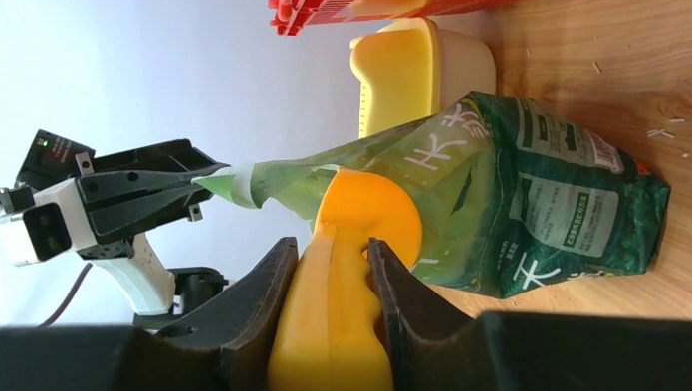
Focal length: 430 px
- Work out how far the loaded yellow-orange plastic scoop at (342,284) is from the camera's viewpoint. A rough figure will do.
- 10 centimetres.
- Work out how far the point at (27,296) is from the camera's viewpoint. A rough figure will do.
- 100 centimetres.
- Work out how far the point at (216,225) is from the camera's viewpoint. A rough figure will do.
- 103 centimetres.
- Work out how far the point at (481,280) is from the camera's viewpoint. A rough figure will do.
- 31 centimetres.
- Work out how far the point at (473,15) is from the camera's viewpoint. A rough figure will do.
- 53 centimetres.
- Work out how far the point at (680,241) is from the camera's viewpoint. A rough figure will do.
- 27 centimetres.
